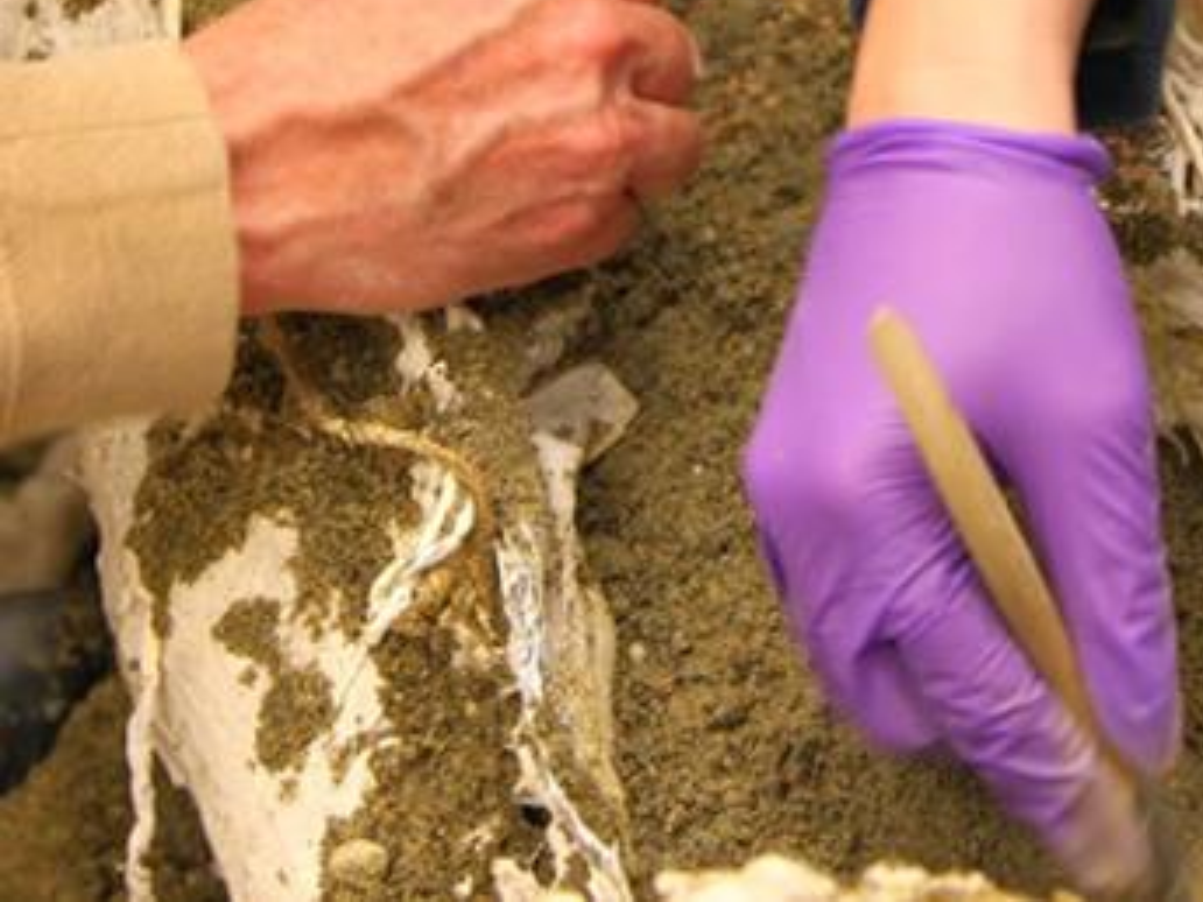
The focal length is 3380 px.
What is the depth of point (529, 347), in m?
0.878
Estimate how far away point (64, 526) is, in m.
0.972
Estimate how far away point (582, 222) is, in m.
0.866
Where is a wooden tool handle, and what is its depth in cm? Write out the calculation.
Pixel: (984, 522)
Edges: (876, 312), (1127, 781)
Apparent span = √((1127 - 876)² + (781 - 312)²) = 532 px
Real span ≈ 11.5 cm
Depth = focal length · real span / apparent span = 3380 · 11.5 / 532 = 73.1 cm
